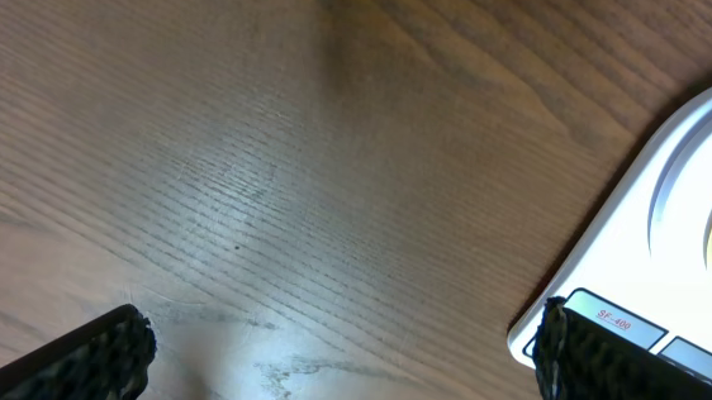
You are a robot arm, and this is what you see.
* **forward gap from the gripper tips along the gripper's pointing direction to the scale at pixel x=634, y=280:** 11.3 cm
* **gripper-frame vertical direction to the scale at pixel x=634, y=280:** Down
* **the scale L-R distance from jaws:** Right 16.3 cm
